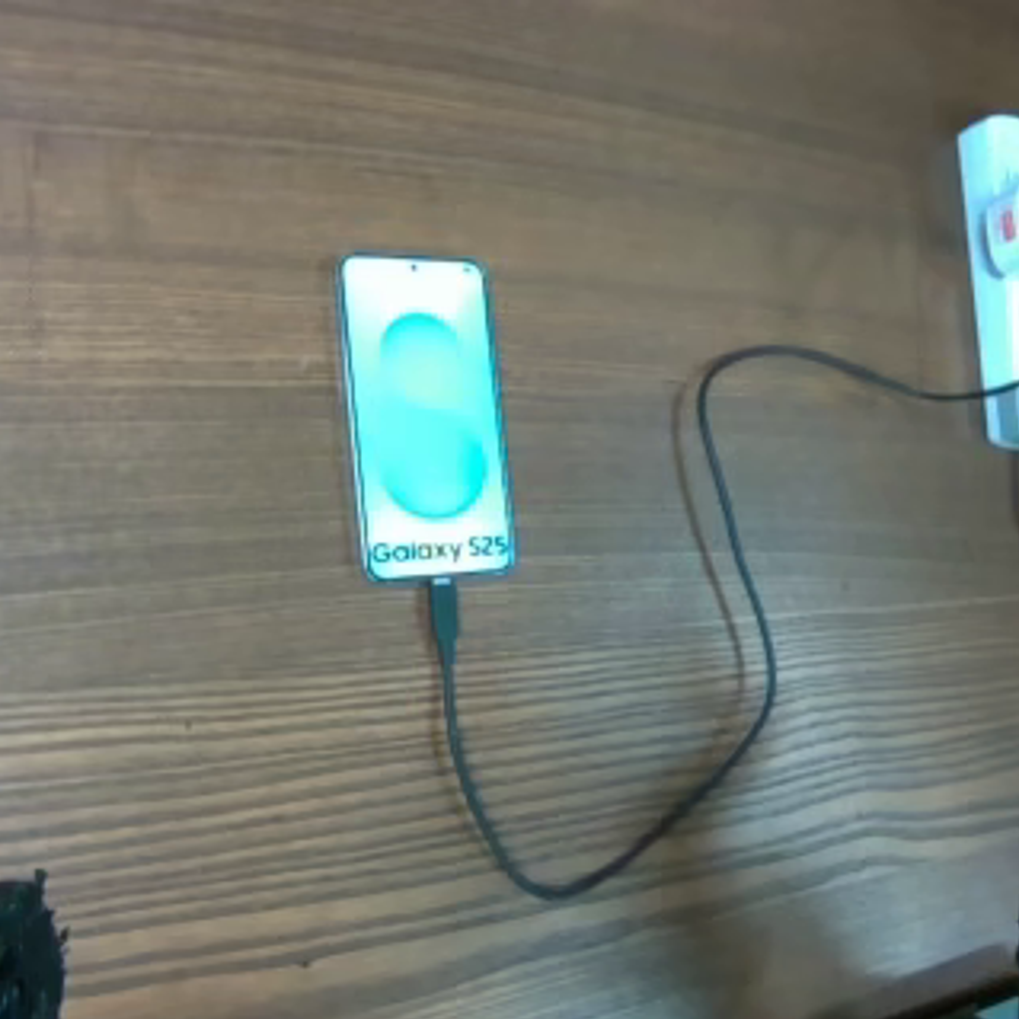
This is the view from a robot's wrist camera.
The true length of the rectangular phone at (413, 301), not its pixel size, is 14.4 cm.
